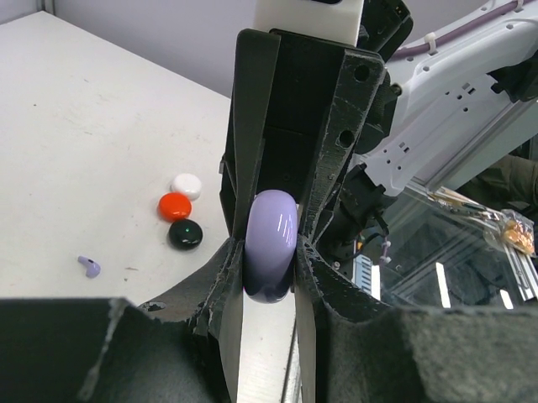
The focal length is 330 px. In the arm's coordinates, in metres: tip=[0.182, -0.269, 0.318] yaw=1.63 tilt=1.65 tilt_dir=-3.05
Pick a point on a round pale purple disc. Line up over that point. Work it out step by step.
Round pale purple disc: pixel (271, 228)
Going straight down, the gripper lands at: (269, 244)
Offset right in the image ~ -0.007 m
Offset up in the image ~ -0.011 m, ignoring height (the point only appears above the landing spot because of the viewpoint)
Image right, in the arm's axes = (cos(yaw), sin(yaw)) = (cos(1.63), sin(1.63)) = (-0.059, 0.998)
Image up, in the arm's axes = (-sin(yaw), cos(yaw)) = (-0.998, -0.059)
Move = offset right * image right + offset up * image up = -0.007 * (-0.059, 0.998) + (-0.011) * (-0.998, -0.059) = (0.011, -0.006) m
New position = tip + move = (0.182, -0.269) + (0.011, -0.006) = (0.193, -0.275) m
Length of the move = sqrt(0.011**2 + (-0.006)**2) = 0.013 m
Lined up before moving (within 0.02 m)? 0.013 < 0.02, so yes
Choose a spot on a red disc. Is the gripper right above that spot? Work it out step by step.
Red disc: pixel (174, 205)
Going straight down, the gripper lands at: (269, 244)
Offset right in the image ~ -0.057 m
Offset up in the image ~ 0.250 m
Image right, in the arm's axes = (cos(yaw), sin(yaw)) = (cos(1.63), sin(1.63)) = (-0.059, 0.998)
Image up, in the arm's axes = (-sin(yaw), cos(yaw)) = (-0.998, -0.059)
Move = offset right * image right + offset up * image up = -0.057 * (-0.059, 0.998) + 0.250 * (-0.998, -0.059) = (-0.246, -0.072) m
New position = tip + move = (0.182, -0.269) + (-0.246, -0.072) = (-0.064, -0.341) m
Length of the move = sqrt((-0.246)**2 + (-0.072)**2) = 0.256 m
Lined up (within 0.02 m)? 0.256 >= 0.02, so no
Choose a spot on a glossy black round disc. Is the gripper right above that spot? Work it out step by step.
Glossy black round disc: pixel (186, 234)
Going straight down, the gripper lands at: (269, 244)
Offset right in the image ~ -0.030 m
Offset up in the image ~ 0.203 m
Image right, in the arm's axes = (cos(yaw), sin(yaw)) = (cos(1.63), sin(1.63)) = (-0.059, 0.998)
Image up, in the arm's axes = (-sin(yaw), cos(yaw)) = (-0.998, -0.059)
Move = offset right * image right + offset up * image up = -0.030 * (-0.059, 0.998) + 0.203 * (-0.998, -0.059) = (-0.201, -0.042) m
New position = tip + move = (0.182, -0.269) + (-0.201, -0.042) = (-0.019, -0.311) m
Length of the move = sqrt((-0.201)**2 + (-0.042)**2) = 0.205 m
Lined up (within 0.02 m)? 0.205 >= 0.02, so no
